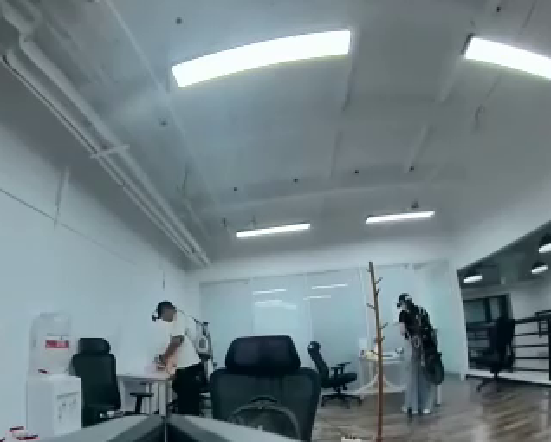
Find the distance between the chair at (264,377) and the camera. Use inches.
42.2in.
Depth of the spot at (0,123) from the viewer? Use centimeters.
119.8cm.
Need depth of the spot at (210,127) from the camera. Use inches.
128.4in.
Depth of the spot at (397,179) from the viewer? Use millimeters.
4860mm.
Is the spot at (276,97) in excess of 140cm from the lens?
Yes.
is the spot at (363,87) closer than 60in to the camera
No.
